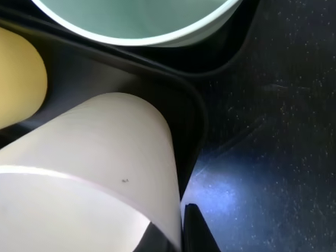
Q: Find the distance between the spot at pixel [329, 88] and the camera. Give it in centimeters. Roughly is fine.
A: about 13cm
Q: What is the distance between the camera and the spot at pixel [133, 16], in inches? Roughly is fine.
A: about 5in
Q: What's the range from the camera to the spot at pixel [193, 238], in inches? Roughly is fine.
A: about 3in
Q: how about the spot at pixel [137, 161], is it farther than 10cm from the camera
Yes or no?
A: no
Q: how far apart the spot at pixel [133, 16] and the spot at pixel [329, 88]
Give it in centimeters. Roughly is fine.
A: about 11cm
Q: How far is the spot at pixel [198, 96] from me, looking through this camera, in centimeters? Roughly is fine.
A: about 14cm
